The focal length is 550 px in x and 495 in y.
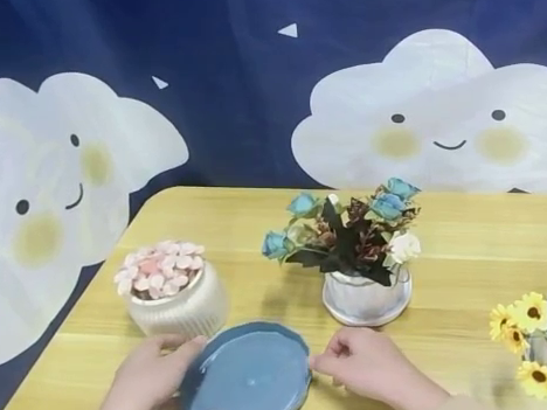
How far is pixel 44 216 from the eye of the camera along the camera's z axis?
0.711 meters

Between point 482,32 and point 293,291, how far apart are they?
16.52 inches

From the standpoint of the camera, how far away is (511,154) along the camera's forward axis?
0.702 m

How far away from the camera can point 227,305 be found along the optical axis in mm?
712

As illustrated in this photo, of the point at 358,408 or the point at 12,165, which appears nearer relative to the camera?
the point at 358,408

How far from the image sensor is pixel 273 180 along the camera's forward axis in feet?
2.828

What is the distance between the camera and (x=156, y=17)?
2.292 feet

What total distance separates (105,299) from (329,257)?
32.7 cm

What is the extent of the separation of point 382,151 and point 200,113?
26.1cm

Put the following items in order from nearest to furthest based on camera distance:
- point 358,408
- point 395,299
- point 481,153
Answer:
1. point 358,408
2. point 395,299
3. point 481,153

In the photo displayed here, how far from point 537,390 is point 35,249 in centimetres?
55.4

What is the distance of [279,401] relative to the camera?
23.93 inches

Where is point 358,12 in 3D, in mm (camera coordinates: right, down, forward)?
(93, -243, 601)

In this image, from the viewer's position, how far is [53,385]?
2.297 ft

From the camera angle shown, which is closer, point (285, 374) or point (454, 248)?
point (285, 374)

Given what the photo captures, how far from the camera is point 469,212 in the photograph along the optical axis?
743 mm

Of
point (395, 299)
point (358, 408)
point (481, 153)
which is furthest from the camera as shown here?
point (481, 153)

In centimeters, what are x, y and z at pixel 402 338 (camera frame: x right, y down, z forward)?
(14.4, 16.7, 62.6)

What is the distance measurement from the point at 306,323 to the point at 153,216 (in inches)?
12.96

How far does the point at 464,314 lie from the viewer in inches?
24.59

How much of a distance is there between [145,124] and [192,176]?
0.367 feet

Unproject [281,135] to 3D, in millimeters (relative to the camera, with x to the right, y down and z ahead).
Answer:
(10, -108, 784)
